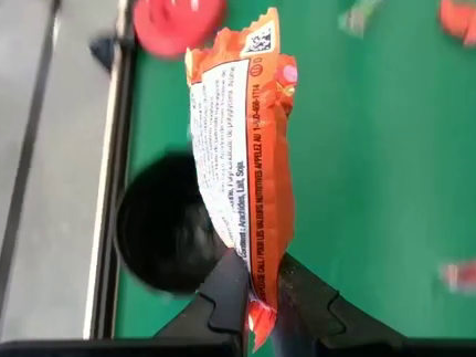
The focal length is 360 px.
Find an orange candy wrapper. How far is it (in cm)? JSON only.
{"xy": [242, 76], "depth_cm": 8.5}
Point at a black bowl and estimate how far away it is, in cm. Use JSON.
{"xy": [171, 248], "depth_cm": 44.0}
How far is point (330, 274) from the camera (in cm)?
39.6
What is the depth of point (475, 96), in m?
0.40
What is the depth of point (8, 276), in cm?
154.0
